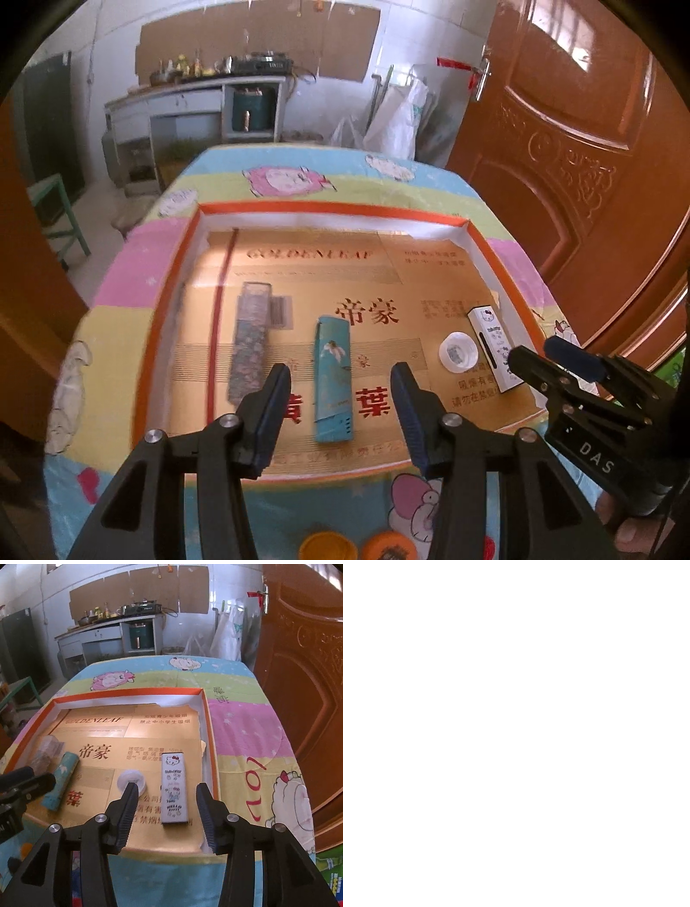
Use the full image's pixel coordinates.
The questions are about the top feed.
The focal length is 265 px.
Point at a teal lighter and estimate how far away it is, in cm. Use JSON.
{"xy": [332, 378], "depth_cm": 15.2}
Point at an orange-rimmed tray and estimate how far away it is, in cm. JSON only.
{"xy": [144, 357], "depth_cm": 12.0}
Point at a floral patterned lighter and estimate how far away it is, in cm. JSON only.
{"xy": [251, 342], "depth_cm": 14.9}
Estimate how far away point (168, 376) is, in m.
0.141
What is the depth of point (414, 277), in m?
0.235
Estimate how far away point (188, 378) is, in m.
0.146
